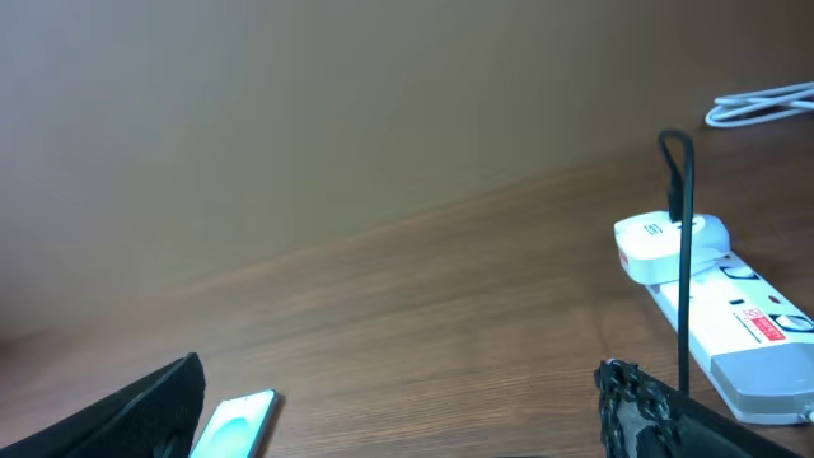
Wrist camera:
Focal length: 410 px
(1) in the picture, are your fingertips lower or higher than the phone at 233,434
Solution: higher
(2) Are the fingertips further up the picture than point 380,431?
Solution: yes
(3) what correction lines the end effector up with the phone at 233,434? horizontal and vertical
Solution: 14.9 cm to the left / 24.1 cm down
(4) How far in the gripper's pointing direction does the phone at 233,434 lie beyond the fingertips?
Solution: 17.7 cm
